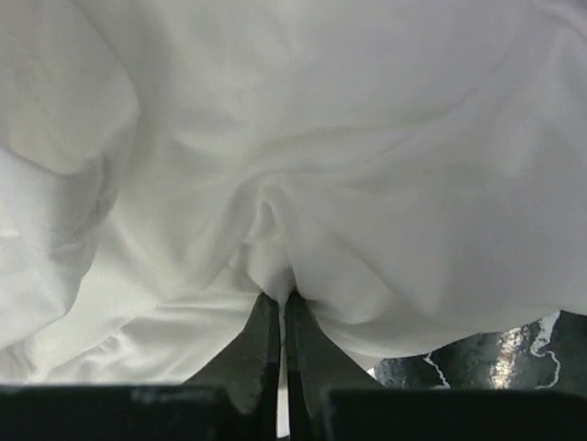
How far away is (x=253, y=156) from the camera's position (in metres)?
0.122

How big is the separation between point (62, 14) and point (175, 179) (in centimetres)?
4.7

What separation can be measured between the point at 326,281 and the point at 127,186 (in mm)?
61

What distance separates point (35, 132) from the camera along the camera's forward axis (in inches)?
4.81

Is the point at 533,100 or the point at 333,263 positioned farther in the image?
the point at 333,263

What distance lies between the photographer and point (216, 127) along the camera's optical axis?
11.9 centimetres

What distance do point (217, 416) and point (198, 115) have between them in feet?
0.313

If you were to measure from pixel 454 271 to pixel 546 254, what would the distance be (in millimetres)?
23

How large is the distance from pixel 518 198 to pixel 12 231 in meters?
0.144

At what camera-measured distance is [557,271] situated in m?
0.122

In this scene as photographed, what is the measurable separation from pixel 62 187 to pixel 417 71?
9.6 cm

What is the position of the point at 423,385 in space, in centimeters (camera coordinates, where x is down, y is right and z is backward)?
(6.0, 4.7, -16.9)

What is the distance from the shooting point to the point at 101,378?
0.525 ft

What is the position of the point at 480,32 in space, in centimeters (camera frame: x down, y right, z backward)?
(-4.0, 4.0, -10.3)

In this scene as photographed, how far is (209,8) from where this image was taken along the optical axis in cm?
10.8

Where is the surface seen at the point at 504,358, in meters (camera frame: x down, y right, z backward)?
(0.048, 0.073, -0.160)

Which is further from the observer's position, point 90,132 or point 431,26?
point 90,132

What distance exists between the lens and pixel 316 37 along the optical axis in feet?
0.353

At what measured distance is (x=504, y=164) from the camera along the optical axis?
11.6 cm

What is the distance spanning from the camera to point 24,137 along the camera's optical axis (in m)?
0.122
